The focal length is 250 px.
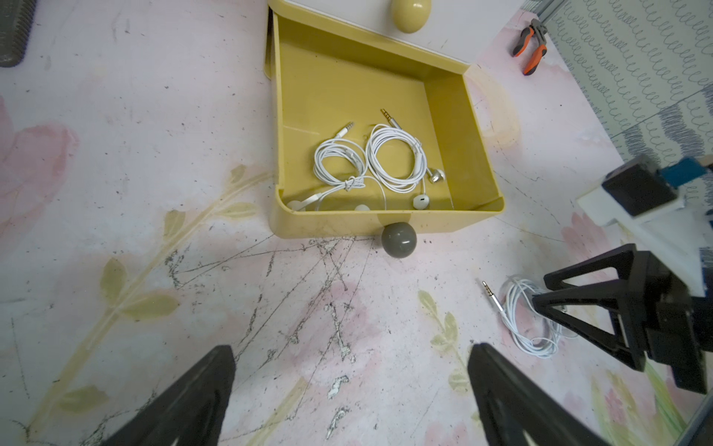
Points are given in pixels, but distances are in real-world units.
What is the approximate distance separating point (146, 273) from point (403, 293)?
0.193 meters

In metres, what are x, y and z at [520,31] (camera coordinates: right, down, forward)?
(0.353, -0.364, 0.522)

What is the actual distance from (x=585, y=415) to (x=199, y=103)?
46.1cm

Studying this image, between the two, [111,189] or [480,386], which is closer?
[480,386]

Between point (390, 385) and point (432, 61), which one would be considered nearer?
point (390, 385)

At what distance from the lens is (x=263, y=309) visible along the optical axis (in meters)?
0.180

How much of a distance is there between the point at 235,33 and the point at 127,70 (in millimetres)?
104

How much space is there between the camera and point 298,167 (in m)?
0.225

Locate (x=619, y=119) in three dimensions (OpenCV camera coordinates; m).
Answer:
(0.585, -0.199, 0.545)

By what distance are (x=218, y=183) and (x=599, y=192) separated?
30.1 cm

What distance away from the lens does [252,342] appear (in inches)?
6.74

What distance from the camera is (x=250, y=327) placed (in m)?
0.174

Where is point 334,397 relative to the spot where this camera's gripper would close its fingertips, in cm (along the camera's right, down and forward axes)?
(-1.3, 6.9, 8.2)

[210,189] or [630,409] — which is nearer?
[210,189]

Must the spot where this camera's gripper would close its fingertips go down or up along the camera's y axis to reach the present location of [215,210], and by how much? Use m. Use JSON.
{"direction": "up", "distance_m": 0.056}

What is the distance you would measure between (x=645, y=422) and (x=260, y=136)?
1.633 ft

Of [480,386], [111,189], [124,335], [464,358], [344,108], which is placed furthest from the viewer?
[344,108]

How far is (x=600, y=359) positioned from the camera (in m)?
0.285

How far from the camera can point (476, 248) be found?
0.905 ft

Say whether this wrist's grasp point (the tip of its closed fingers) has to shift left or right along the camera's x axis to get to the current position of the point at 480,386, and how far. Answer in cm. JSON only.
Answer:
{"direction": "right", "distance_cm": 4.6}

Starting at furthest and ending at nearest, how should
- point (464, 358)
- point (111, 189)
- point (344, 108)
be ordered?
point (344, 108) > point (464, 358) > point (111, 189)

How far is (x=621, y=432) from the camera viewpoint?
0.261 meters

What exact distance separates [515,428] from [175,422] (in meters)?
0.099

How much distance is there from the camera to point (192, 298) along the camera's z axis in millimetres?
168

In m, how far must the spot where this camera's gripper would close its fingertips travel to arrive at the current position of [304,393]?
0.105

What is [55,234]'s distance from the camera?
0.154 meters

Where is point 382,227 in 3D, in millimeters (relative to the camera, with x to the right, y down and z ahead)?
(26, 8, 210)
